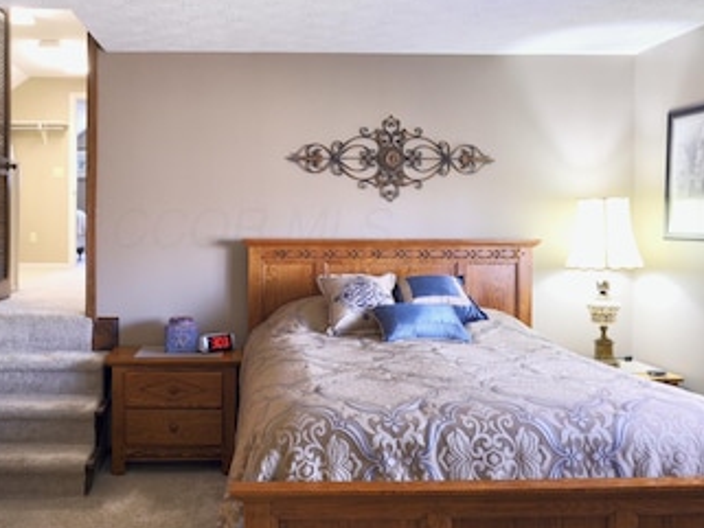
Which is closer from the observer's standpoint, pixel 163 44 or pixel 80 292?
pixel 163 44

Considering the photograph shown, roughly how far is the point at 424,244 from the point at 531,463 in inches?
83.4

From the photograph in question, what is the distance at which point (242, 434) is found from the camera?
2427 mm

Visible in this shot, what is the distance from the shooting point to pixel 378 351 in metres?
3.16

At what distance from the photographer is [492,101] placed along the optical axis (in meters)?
4.36

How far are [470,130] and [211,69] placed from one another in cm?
164

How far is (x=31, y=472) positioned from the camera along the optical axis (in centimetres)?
330

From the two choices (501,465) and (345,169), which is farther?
(345,169)

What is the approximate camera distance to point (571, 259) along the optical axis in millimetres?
4172

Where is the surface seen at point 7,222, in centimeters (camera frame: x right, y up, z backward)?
(-247, 30, -462)

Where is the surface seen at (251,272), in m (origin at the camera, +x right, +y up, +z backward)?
(-0.62, -0.05, -4.06)

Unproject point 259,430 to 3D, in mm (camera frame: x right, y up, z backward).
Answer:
(-310, -540, -2248)

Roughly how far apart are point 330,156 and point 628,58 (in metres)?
1.94

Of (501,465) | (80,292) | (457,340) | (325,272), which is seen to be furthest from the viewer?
(80,292)

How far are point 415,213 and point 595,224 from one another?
39.5 inches

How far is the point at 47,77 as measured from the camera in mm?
7357

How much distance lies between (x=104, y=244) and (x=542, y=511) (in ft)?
9.47

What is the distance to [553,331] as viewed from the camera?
177 inches

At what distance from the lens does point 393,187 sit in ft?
14.0

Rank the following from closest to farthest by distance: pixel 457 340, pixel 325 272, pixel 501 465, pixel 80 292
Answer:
pixel 501 465, pixel 457 340, pixel 325 272, pixel 80 292

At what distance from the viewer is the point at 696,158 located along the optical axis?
153 inches

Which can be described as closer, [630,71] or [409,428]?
[409,428]

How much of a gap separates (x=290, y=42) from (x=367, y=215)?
1.14 meters
